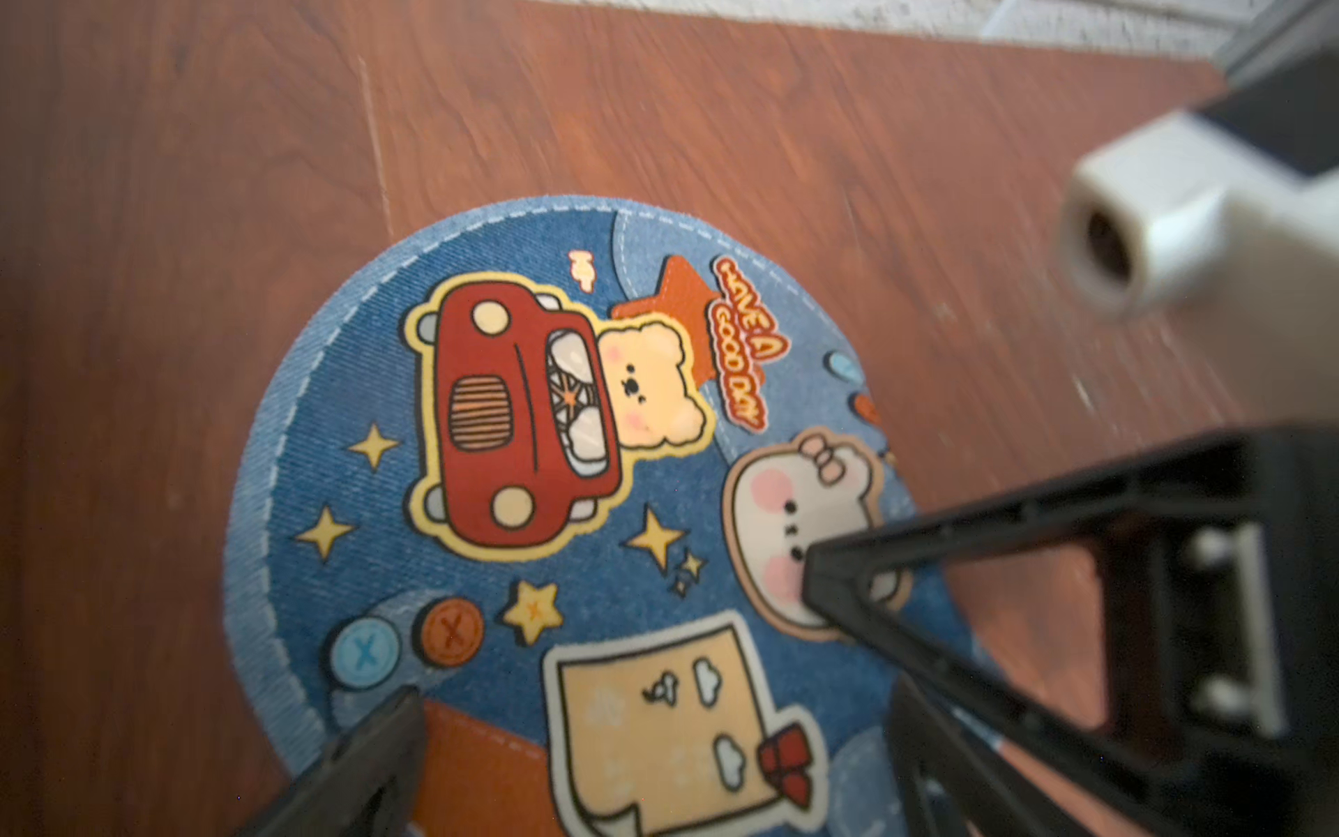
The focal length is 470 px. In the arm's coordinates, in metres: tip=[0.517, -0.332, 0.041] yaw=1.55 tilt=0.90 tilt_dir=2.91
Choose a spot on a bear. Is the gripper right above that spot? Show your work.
Bear: at (657, 416)
Going straight down, the gripper lands at: (641, 685)
Gap right in the picture: about 0.003 m
Gap up in the picture: about 0.064 m
Picture right, in the arm's axes = (cos(yaw), sin(yaw)) = (cos(1.55), sin(1.55)) = (0.021, 1.000)
Picture up, in the arm's axes = (-sin(yaw), cos(yaw)) = (-1.000, 0.021)
Move = gap right * picture right + gap up * picture up = 0.003 * (0.021, 1.000) + 0.064 * (-1.000, 0.021) = (-0.064, 0.004) m
Goal = tip + move = (0.517, -0.332) + (-0.064, 0.004) = (0.453, -0.328) m
Length of the move = sqrt((-0.064)^2 + 0.004^2) = 0.064 m
Lined up (within 0.02 m)? 0.064 >= 0.02, so no
